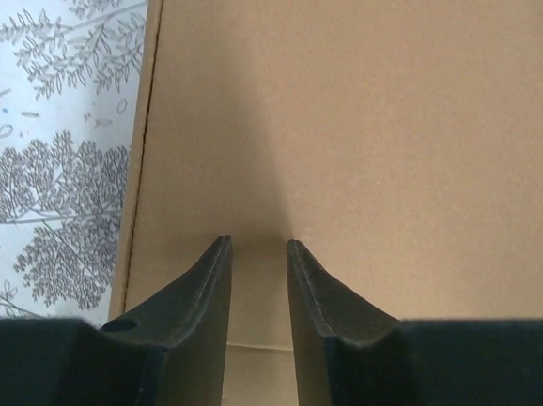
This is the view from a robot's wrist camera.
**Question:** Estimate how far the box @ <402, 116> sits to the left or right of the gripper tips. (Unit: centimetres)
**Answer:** right by 5.9 cm

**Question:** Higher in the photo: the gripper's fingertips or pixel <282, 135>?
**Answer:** pixel <282, 135>

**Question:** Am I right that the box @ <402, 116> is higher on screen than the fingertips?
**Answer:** yes

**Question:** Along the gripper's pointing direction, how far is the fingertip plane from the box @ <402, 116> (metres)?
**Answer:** 0.053 m

